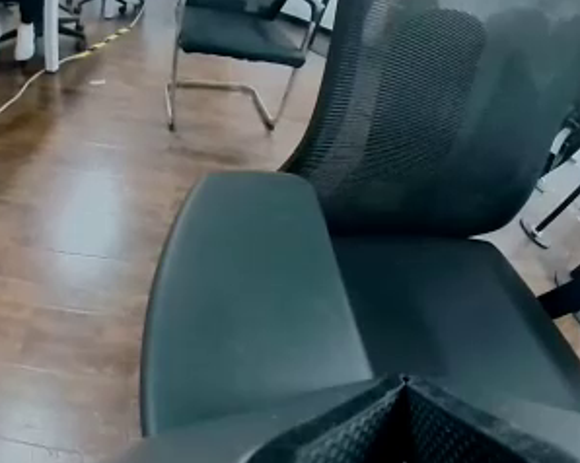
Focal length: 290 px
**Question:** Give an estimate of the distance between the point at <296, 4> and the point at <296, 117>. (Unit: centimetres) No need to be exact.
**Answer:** 176

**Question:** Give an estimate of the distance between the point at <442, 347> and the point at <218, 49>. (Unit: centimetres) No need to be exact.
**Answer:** 106

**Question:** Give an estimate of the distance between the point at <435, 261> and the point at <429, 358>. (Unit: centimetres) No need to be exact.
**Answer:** 16

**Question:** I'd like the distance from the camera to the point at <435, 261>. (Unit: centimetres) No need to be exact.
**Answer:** 41

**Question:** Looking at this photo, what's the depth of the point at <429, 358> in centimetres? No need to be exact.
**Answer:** 31

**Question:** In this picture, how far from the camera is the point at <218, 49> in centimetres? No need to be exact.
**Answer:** 94

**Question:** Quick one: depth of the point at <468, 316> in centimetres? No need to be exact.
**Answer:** 35

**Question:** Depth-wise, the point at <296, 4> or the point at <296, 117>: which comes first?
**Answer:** point at <296, 117>

